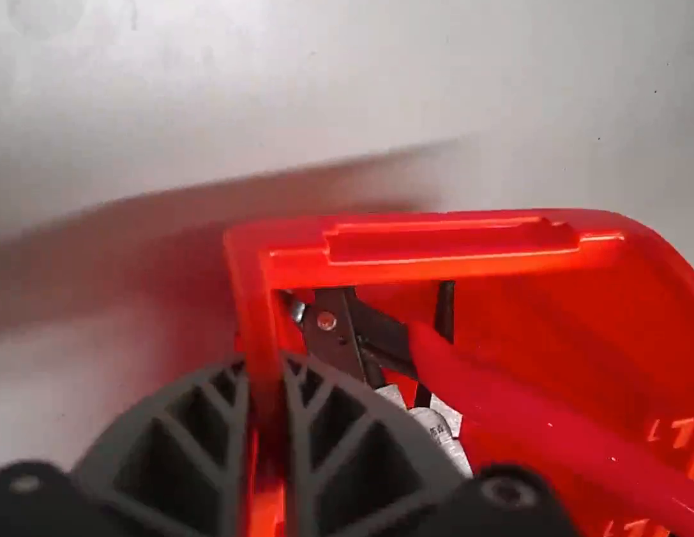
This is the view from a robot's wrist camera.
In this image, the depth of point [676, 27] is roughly 10.8 in.
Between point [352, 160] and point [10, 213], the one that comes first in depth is point [10, 213].
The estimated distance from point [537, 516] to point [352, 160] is 4.6 in.
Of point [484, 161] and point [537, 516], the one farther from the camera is point [484, 161].
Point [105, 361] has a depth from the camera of 6.0 in.
